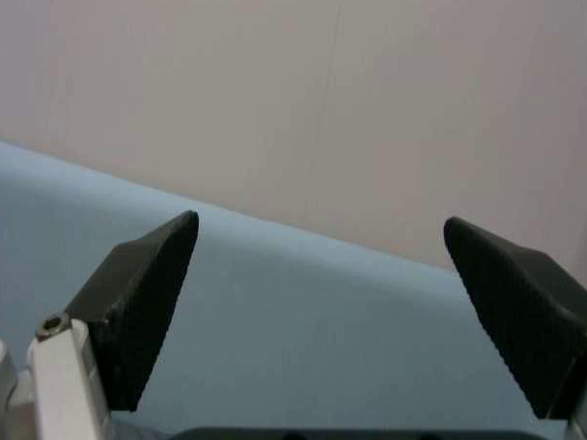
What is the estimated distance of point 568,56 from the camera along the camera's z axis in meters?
0.702

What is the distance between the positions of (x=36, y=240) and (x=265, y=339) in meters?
0.502

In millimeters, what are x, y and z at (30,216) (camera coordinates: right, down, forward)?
(-543, -5, 639)

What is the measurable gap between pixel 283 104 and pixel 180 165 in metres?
0.272

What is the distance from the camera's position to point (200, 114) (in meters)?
0.736

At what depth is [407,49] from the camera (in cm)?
70.1

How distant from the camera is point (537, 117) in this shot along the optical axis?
717 millimetres

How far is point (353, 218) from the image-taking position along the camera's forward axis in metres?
0.769

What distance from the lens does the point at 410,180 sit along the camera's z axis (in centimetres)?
74.8

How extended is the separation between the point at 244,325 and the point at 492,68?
69.7cm

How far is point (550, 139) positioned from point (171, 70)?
0.896m

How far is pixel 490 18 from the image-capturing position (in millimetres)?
691

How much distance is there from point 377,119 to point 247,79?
0.308m

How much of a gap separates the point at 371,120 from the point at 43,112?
0.770 meters

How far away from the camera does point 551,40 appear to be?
696mm

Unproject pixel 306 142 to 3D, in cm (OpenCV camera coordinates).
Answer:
(3.2, -13.9, 74.7)

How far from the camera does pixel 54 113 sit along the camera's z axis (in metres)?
0.732

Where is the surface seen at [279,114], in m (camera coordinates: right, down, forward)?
(-0.032, -0.186, 0.737)
